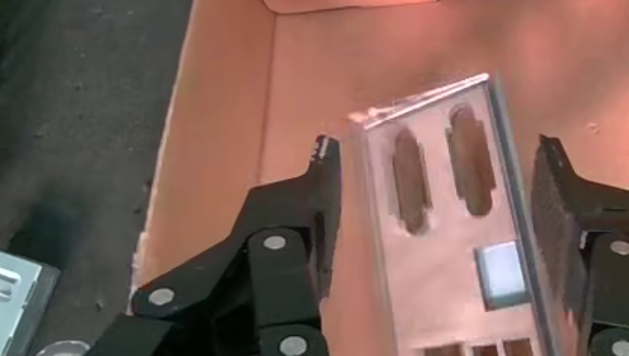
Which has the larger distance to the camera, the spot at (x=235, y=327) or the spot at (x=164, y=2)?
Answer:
the spot at (x=164, y=2)
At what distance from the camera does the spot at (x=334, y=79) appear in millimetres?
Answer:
260 mm
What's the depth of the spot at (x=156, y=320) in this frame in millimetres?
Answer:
108 mm
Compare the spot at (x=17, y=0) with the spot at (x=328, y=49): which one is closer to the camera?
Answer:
the spot at (x=328, y=49)
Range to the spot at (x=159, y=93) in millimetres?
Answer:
317 mm
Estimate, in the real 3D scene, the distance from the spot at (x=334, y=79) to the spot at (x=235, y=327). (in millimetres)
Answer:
157 mm
